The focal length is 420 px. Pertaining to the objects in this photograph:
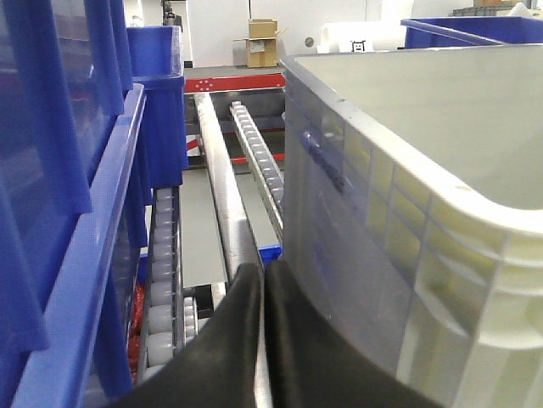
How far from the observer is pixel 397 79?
391 mm

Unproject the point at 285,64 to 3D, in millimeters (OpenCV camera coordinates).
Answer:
(21, -101, 353)

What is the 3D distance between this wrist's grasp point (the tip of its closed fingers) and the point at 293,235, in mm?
302

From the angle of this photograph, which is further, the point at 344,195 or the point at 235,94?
the point at 235,94

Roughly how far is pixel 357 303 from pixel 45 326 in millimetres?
175

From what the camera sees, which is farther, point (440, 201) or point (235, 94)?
point (235, 94)

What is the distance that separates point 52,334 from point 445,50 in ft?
1.253

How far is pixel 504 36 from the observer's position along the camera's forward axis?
108.1cm

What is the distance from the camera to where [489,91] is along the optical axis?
1.355 ft

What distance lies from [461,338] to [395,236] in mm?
50

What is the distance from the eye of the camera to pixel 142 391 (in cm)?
6.3

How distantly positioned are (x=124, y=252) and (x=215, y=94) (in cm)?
78.4

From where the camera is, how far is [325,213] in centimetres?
30.3

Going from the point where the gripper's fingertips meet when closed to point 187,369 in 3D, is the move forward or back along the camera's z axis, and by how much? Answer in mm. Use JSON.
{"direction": "back", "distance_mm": 51}

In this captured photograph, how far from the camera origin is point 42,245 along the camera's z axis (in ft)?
0.644

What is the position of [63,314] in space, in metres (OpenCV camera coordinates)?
(-0.078, 0.052, 0.168)

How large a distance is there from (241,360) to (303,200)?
0.948 ft

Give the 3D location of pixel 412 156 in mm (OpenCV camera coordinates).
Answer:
(64, -12, 177)

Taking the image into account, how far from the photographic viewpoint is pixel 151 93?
22.59 inches

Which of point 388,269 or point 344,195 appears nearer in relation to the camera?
point 388,269

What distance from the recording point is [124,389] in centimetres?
28.5

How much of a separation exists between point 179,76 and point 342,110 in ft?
1.304

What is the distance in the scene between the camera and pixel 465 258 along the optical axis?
5.77 inches

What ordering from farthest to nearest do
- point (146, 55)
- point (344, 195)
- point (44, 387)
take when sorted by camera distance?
point (146, 55)
point (344, 195)
point (44, 387)

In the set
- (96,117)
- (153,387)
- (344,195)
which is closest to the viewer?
(153,387)

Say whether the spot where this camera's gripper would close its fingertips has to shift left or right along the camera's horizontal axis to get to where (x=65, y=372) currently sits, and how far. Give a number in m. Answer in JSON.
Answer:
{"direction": "left", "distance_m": 0.066}

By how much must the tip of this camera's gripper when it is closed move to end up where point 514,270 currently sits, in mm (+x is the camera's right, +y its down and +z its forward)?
(81, -2, 15)
